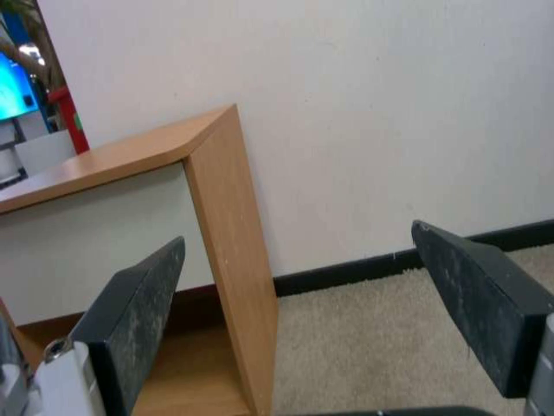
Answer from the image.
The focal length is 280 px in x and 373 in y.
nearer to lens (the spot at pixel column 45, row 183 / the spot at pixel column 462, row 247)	The spot at pixel column 462, row 247
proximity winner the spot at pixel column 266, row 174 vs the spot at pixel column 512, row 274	The spot at pixel column 512, row 274
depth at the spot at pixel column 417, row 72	25.6 inches
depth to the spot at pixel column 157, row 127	28.2 inches
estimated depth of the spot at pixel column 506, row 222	29.4 inches
